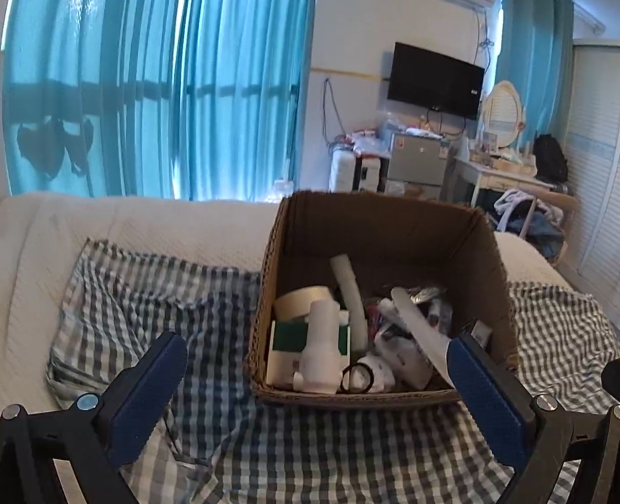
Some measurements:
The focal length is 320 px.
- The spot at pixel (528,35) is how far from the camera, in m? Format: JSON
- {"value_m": 1.585}
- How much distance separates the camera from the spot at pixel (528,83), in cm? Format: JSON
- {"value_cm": 177.3}
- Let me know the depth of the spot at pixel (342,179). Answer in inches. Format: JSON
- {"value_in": 70.5}
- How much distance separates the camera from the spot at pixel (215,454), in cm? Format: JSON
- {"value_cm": 27.4}
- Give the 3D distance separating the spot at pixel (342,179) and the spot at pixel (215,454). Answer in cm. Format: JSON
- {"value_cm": 166.8}
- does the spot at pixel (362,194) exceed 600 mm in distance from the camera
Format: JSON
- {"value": false}
